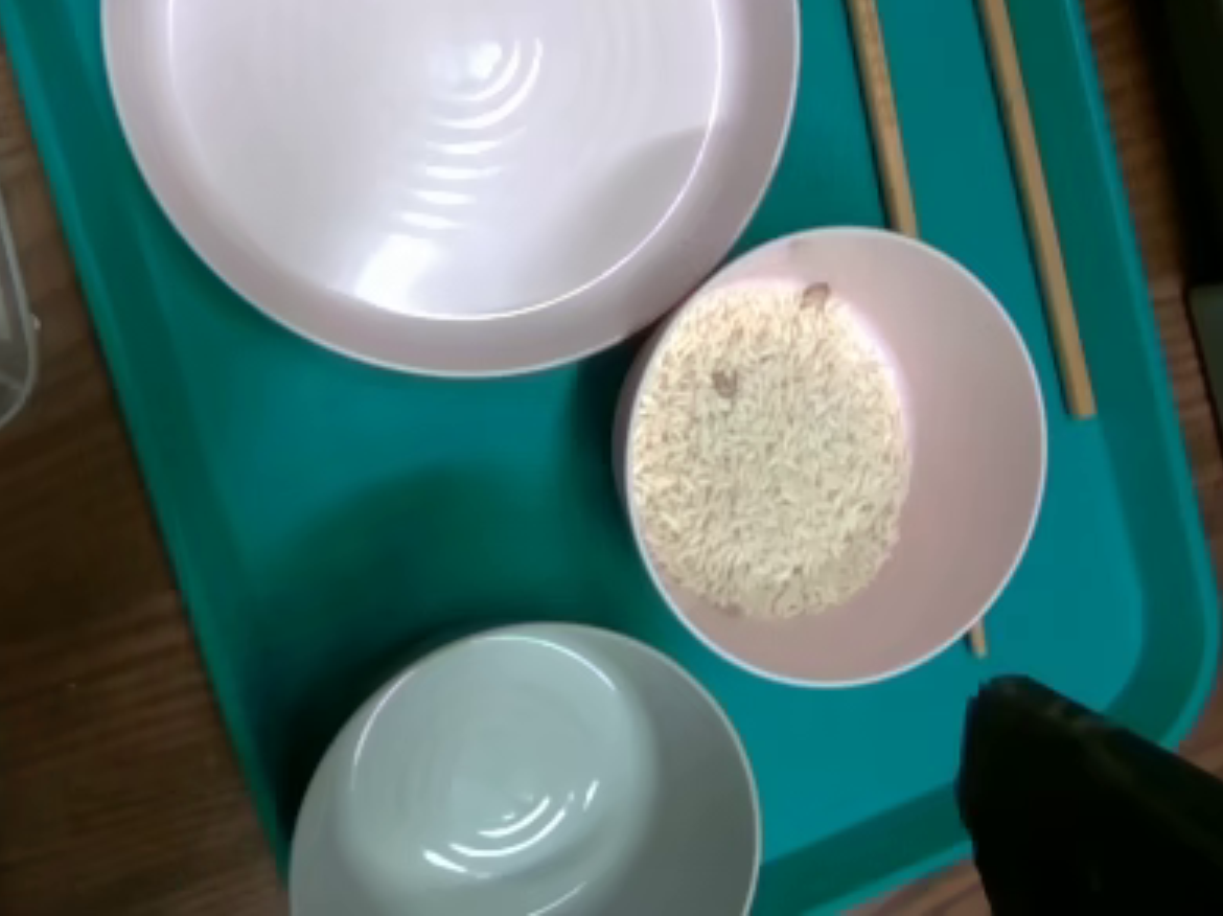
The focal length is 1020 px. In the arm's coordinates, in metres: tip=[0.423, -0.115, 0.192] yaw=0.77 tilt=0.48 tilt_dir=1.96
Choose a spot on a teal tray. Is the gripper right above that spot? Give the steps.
Teal tray: at (390, 512)
Where the gripper would land: (341, 465)
Error right in the picture ≈ 0.014 m
Error up in the picture ≈ -0.014 m
Picture right, in the arm's axes = (cos(yaw), sin(yaw)) = (cos(0.77), sin(0.77)) = (0.718, 0.696)
Picture up, in the arm's axes = (-sin(yaw), cos(yaw)) = (-0.696, 0.718)
Move = error right × picture right + error up × picture up = 0.014 × (0.718, 0.696) + (-0.014) × (-0.696, 0.718) = (0.020, 0.000) m
Goal = tip + move = (0.423, -0.115) + (0.020, 0.000) = (0.443, -0.115) m
Distance to move = √(0.020² + 0.000²) = 0.02000 m
Lined up (within 0.02 m)? 0.02000 ≥ 0.02, so no
